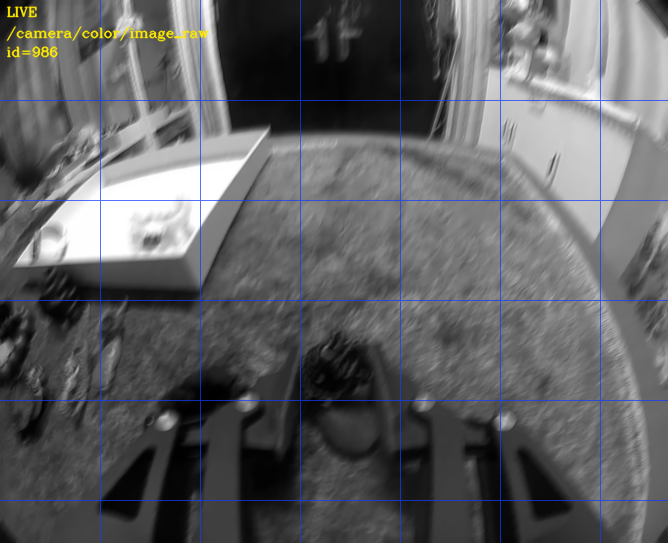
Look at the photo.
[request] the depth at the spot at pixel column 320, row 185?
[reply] Approximately 26.8cm
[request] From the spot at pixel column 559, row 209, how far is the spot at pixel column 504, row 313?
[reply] Approximately 22.8cm
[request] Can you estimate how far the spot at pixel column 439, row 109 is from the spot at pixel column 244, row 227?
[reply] Approximately 173.8cm
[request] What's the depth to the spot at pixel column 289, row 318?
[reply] Approximately 15.7cm
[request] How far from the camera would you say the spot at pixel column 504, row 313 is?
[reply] Approximately 15.1cm
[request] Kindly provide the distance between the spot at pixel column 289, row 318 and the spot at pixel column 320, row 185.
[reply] Approximately 16.0cm
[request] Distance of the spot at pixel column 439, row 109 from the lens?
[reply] Approximately 143.7cm
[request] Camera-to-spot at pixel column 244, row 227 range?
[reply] Approximately 22.4cm
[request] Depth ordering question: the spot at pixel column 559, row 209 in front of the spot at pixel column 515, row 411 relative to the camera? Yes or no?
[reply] No
